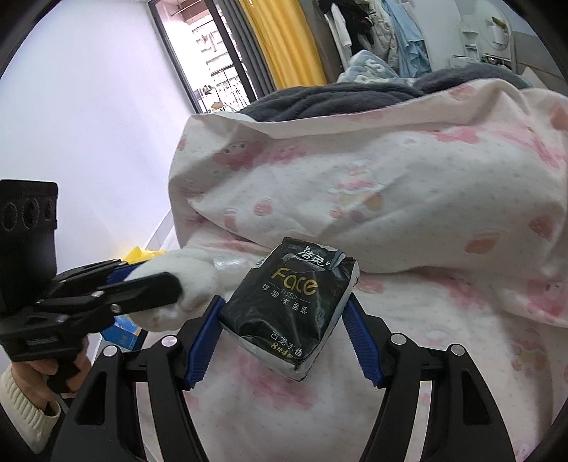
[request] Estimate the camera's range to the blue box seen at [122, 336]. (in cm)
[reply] 60.4 centimetres
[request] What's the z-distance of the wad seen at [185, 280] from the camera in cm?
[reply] 11.2 centimetres
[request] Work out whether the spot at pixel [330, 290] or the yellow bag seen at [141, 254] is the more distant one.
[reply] The yellow bag seen at [141, 254]
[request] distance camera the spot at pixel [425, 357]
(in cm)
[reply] 6.2 centimetres
